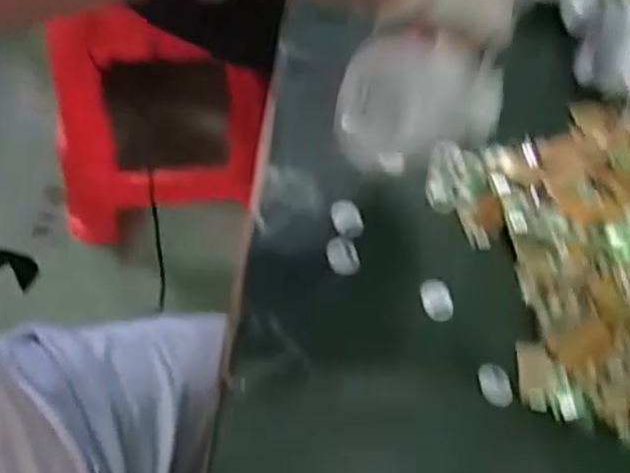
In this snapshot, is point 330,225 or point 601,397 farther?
point 330,225

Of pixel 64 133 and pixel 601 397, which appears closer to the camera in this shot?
pixel 601 397

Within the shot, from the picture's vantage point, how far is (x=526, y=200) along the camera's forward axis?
1.375 feet

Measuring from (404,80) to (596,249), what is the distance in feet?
0.533

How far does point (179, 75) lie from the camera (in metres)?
1.264

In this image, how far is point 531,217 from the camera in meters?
0.415

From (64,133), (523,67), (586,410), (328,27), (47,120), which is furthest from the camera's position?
(47,120)

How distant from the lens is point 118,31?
2.898ft

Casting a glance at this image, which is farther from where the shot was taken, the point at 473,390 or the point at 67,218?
the point at 67,218

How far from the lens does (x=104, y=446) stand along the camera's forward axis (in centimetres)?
47.8

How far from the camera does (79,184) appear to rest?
1.178 metres

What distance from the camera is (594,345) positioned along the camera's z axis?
1.214ft

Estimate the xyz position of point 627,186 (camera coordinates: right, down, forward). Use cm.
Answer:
(20.4, -3.2, 44.3)

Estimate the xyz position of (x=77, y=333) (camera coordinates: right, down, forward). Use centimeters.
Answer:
(-18.4, 7.5, 54.8)

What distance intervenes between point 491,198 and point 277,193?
0.133 metres

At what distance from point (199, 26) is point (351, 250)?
47.8 cm

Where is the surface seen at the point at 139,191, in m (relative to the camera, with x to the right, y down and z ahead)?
(-0.296, -0.076, 1.186)

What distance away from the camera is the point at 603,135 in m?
0.466

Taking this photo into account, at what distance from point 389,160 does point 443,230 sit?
57 mm

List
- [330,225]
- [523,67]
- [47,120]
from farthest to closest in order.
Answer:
[47,120] > [523,67] > [330,225]

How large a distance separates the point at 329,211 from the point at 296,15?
0.552 feet

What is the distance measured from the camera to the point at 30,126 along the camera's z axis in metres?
1.579

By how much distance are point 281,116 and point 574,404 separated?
27.3cm
